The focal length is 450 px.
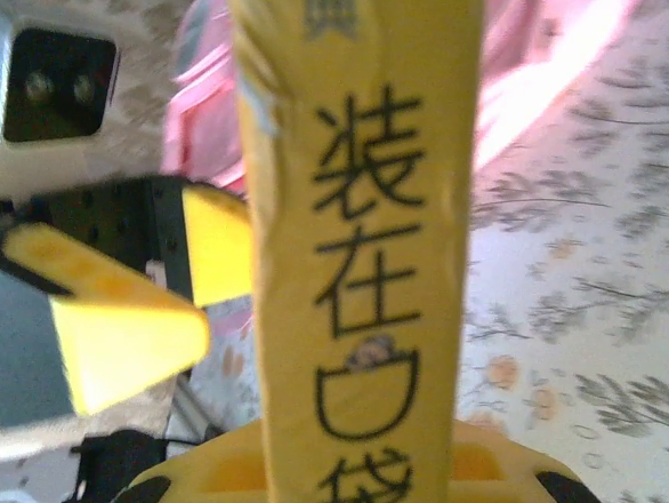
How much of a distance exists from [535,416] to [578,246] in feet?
0.275

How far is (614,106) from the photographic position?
20.9 cm

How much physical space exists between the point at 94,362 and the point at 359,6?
113 millimetres

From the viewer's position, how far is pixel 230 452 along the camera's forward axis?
0.071 metres

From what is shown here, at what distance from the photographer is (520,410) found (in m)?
0.216

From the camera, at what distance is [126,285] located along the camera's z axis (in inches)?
5.04

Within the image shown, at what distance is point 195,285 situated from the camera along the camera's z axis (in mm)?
219

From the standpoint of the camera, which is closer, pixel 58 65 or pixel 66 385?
pixel 66 385

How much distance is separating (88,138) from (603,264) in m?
0.225

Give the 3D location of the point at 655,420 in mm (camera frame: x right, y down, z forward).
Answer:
(124, 65, 167)

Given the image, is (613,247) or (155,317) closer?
(155,317)

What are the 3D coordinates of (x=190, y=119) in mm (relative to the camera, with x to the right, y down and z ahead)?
(-129, -118, 402)

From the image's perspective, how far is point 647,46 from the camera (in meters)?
0.203

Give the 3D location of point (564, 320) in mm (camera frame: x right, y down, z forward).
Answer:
(109, 33, 207)

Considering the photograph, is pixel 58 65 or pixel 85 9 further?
pixel 85 9

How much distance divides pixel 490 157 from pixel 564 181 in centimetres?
5.2

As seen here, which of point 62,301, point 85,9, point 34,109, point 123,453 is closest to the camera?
point 62,301

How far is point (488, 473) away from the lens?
67 millimetres

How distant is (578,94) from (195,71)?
31.7cm

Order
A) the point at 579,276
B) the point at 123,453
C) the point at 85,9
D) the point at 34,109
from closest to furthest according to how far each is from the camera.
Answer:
the point at 34,109, the point at 579,276, the point at 123,453, the point at 85,9

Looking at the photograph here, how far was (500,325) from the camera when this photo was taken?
237mm

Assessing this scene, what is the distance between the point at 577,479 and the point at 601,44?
235mm

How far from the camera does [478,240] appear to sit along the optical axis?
264 mm
